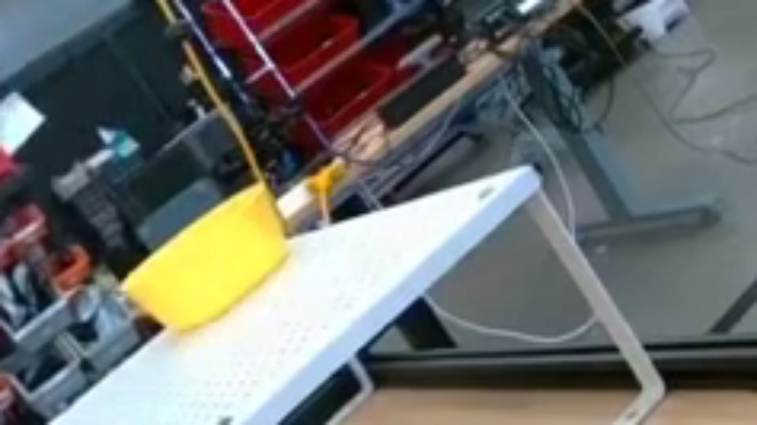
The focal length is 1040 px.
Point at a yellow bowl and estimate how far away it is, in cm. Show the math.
Pixel: (206, 270)
Edges: (148, 315), (279, 213)
Span in the image = sqrt((279 - 148)^2 + (315 - 213)^2) = 166 px
True span ≈ 11.0 cm
Distance = focal length * true span / span in the image = 1040 * 11.0 / 166 = 68.9 cm
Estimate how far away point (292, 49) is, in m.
3.644
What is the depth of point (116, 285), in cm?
250.1
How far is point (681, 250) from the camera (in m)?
3.013
